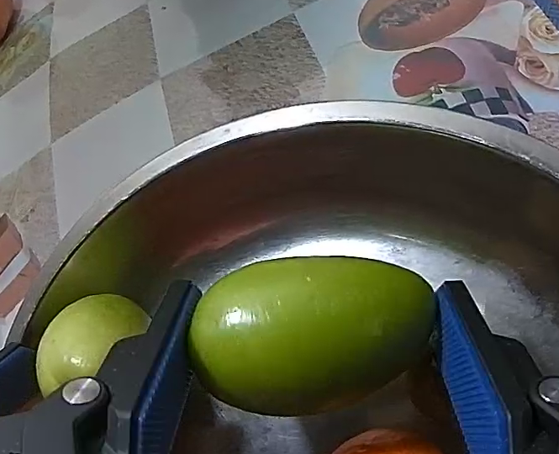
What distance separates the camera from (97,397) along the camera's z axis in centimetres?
8.0

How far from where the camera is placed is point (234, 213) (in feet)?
0.559

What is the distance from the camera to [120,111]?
0.223 m

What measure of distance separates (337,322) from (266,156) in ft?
0.238

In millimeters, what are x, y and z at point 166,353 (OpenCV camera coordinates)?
(-22, 25, 95)

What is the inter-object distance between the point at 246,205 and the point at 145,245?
0.038 metres

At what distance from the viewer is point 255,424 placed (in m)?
0.160

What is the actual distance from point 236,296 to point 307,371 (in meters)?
0.021

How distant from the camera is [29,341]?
0.546 feet

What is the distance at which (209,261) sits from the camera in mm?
177

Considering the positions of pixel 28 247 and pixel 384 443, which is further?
pixel 28 247

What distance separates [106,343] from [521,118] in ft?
0.487

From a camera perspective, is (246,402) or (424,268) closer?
(246,402)

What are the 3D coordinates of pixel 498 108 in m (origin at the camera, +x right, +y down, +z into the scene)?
(0.074, -0.039, 0.160)

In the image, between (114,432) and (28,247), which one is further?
(28,247)

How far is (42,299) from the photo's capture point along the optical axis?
6.58 inches

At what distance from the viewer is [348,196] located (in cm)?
15.9

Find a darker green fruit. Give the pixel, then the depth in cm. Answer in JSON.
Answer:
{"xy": [314, 334], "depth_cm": 9.8}
